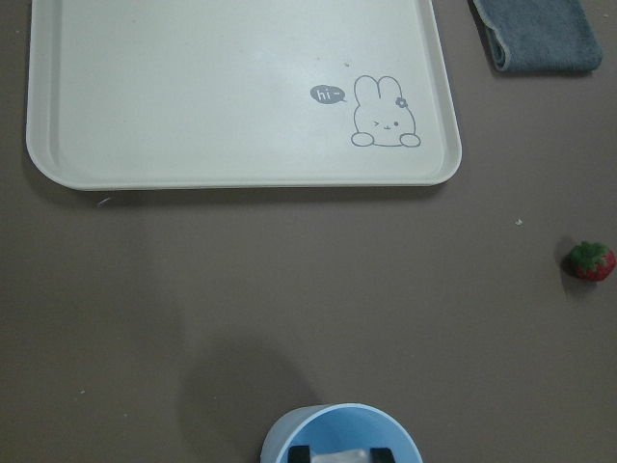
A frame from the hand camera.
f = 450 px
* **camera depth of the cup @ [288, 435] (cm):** 20.5
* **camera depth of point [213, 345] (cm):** 28.1
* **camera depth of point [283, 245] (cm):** 31.0
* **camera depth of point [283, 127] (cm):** 33.2
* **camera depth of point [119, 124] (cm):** 30.0
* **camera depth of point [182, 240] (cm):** 29.2
